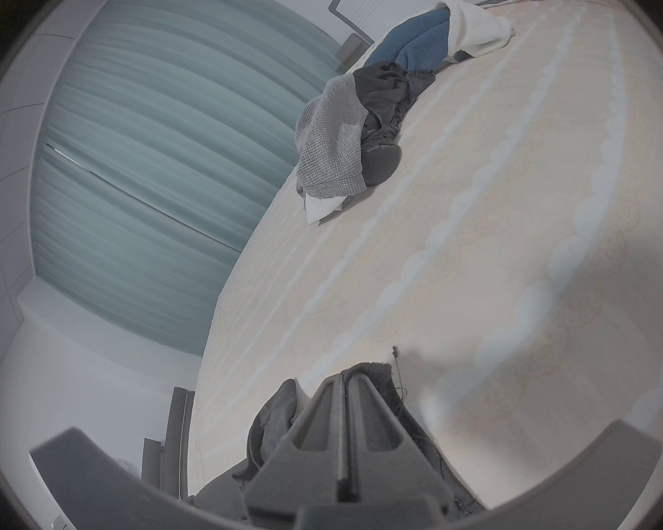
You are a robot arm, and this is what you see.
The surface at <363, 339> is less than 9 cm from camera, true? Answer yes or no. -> no
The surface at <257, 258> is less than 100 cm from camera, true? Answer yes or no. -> yes
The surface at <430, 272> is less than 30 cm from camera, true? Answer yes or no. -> yes
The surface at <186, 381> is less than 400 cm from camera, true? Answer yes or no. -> yes
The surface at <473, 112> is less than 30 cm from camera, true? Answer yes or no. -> yes
